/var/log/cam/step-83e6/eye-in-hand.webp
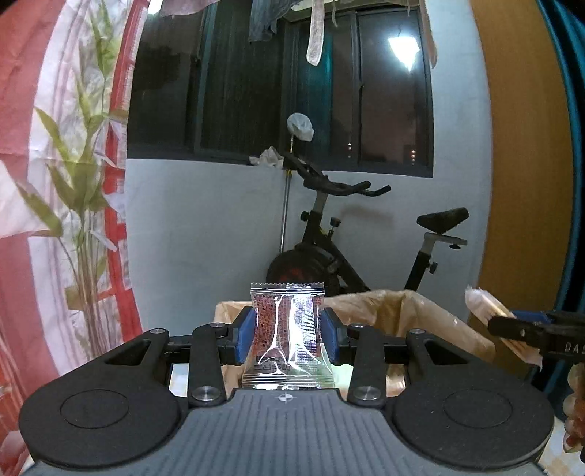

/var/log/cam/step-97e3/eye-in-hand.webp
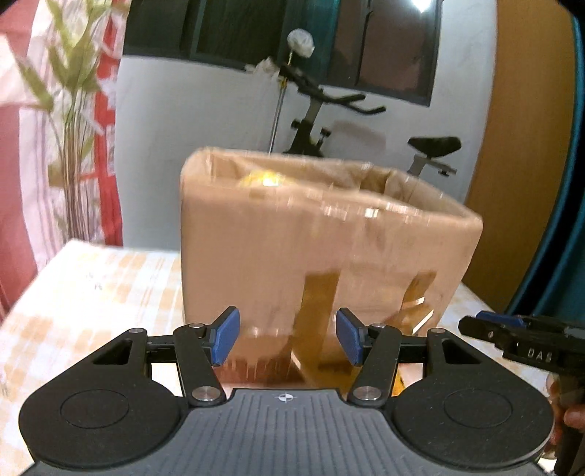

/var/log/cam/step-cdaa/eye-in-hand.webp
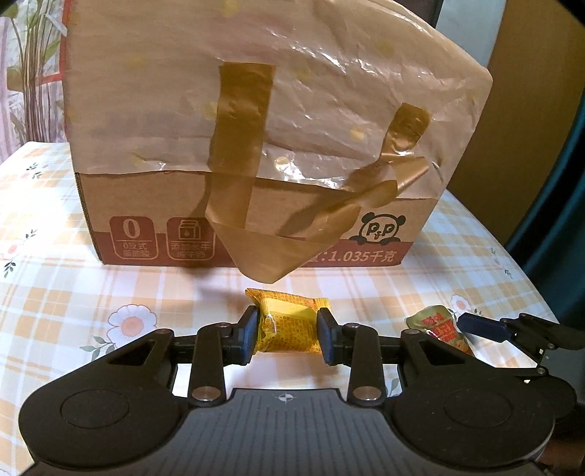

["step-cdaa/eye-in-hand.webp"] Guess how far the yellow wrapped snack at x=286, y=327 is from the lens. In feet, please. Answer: Roughly 0.5 feet
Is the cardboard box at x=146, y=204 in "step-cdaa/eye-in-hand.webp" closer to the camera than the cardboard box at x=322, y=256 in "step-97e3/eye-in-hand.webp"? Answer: Yes
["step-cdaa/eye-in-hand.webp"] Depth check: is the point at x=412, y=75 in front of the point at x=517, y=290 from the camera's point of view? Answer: Yes
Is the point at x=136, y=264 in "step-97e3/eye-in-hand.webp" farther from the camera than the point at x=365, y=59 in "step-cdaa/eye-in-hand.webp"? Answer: Yes
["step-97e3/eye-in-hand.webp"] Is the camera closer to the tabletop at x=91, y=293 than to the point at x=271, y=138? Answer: Yes
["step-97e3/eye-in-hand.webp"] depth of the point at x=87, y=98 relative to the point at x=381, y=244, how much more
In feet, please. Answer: Roughly 0.8 feet
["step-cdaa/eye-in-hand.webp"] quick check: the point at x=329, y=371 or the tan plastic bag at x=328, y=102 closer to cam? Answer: The tan plastic bag at x=328, y=102
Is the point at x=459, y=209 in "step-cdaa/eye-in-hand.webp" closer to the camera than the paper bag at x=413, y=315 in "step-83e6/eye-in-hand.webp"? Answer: No
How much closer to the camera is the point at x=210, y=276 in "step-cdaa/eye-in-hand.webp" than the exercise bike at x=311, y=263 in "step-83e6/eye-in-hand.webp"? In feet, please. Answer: 4.0 feet
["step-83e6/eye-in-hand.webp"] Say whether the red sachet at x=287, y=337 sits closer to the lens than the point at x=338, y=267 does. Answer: Yes
